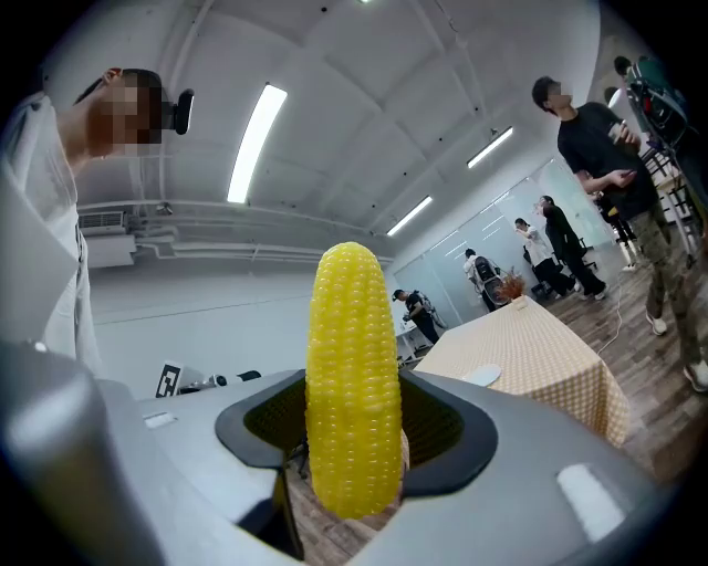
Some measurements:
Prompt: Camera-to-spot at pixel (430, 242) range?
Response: Estimated at 4.13 meters.

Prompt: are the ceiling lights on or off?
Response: switched on

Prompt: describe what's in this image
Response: A gripper holds a yellow corn cob up close in a white-walled room, with a checkered-cloth table and several people in the background.

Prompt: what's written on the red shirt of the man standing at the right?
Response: His shirt isn't red, it's black.

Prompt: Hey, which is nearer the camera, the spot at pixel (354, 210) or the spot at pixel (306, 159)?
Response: The spot at pixel (306, 159) is nearer.

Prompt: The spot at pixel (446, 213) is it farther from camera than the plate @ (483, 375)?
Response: Yep.

